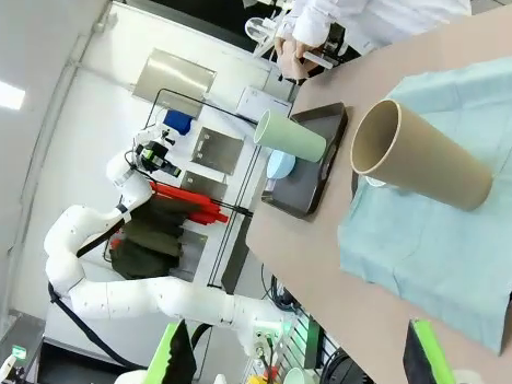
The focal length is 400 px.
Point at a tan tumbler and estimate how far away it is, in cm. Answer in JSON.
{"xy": [419, 159], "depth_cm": 38.3}
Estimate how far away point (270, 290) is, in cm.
124.1
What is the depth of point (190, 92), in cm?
409.9
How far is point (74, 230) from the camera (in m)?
1.078
